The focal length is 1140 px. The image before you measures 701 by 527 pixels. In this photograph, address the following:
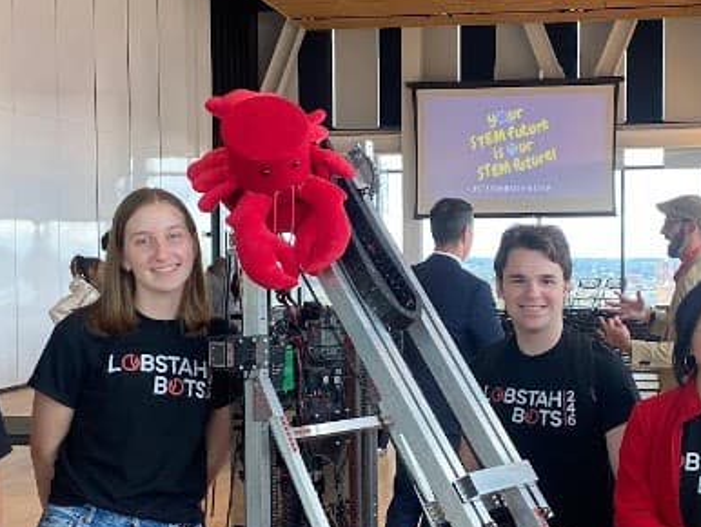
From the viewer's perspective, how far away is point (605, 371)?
2.21 meters

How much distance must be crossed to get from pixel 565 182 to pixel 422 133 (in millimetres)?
1816

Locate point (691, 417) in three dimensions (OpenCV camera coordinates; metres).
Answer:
(0.62, 0.28, 2.01)

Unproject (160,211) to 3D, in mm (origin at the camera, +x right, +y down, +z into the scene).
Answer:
(-323, -87, 2005)

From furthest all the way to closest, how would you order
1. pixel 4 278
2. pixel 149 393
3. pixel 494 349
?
pixel 4 278 > pixel 494 349 > pixel 149 393

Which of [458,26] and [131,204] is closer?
[131,204]

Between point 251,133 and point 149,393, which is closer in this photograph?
point 251,133

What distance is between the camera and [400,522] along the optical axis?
142 inches

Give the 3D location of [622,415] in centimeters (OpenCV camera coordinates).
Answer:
(53, 30, 218)

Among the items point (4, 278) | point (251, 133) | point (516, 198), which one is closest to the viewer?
point (251, 133)

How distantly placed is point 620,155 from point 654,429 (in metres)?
11.5

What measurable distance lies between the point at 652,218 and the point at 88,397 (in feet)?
38.7

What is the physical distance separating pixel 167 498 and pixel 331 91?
483 inches

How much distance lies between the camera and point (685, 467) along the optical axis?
1.99 m

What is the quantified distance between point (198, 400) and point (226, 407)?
73mm

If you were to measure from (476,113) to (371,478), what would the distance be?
1154 centimetres

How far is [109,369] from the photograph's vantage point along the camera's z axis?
2.02 meters

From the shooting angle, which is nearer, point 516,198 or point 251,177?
point 251,177

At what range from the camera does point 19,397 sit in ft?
32.0

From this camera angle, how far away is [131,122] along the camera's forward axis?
1193 cm

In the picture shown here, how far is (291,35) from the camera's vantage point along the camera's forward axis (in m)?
13.9

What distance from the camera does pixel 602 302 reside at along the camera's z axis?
8.42 m

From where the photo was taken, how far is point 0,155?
9609 millimetres
